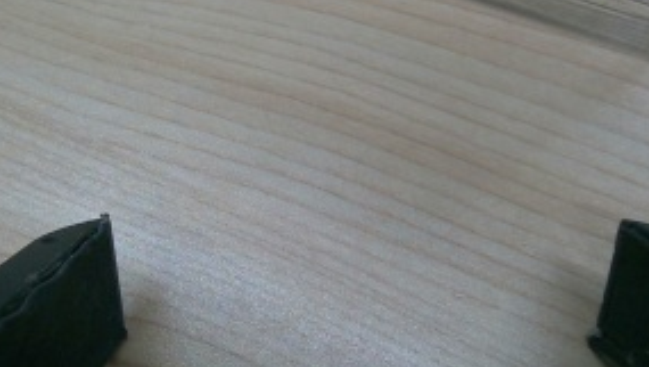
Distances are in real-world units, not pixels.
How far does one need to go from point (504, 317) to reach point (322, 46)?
7.9cm

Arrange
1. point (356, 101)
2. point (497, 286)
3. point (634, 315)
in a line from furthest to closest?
point (356, 101) → point (497, 286) → point (634, 315)

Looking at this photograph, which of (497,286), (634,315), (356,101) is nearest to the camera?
(634,315)

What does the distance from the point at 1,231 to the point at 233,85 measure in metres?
0.061

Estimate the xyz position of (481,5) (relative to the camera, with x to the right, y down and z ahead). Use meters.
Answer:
(0.043, -0.048, 0.138)

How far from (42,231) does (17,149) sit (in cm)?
2.4

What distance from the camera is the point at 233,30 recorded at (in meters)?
0.132

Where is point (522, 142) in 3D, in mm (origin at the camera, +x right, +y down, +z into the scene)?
(46, -9, 116)

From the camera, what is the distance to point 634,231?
7.7 centimetres

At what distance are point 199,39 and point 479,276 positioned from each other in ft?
0.298

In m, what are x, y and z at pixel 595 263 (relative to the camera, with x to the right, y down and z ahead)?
(0.056, 0.017, 0.102)

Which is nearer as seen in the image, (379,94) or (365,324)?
(365,324)

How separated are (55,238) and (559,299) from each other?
3.63 inches

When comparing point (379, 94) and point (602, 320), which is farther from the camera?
point (379, 94)

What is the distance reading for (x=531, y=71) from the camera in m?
0.127

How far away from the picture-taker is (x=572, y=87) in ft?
0.409

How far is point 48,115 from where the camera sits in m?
0.118

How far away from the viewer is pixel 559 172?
0.370 feet

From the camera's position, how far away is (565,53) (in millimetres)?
130

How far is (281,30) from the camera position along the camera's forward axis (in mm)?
133

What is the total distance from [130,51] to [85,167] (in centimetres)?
3.5

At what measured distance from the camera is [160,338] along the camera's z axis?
0.093 metres

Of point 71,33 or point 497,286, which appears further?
point 71,33
